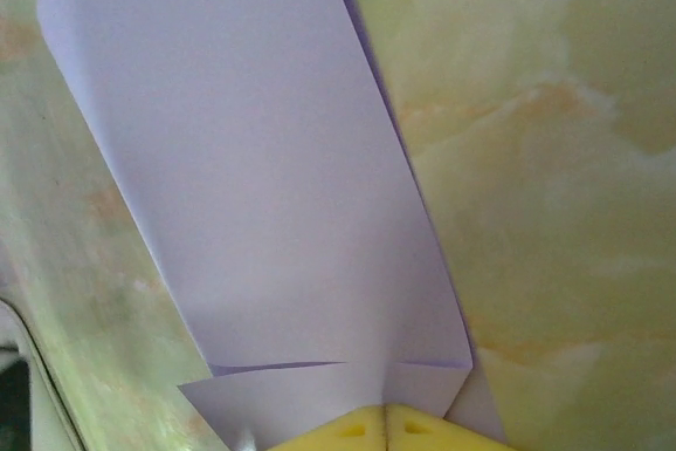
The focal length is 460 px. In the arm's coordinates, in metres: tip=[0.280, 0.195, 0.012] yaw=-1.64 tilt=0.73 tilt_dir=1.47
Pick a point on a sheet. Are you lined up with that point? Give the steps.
Sheet: pixel (269, 178)
Going straight down, the gripper lands at: (393, 420)
Offset right in the image ≈ -0.030 m
Offset up in the image ≈ 0.047 m
Image right, in the arm's axes = (cos(yaw), sin(yaw)) = (cos(-1.64), sin(-1.64)) = (-0.069, -0.998)
Image up, in the arm's axes = (-sin(yaw), cos(yaw)) = (0.998, -0.069)
Move = offset right · image right + offset up · image up = -0.030 · (-0.069, -0.998) + 0.047 · (0.998, -0.069) = (0.049, 0.027) m
New position = tip + move = (0.280, 0.195) + (0.049, 0.027) = (0.329, 0.222) m
Length of the move = √(0.049² + 0.027²) = 0.056 m
Lined up (within 0.02 m)? 0.056 ≥ 0.02, so no
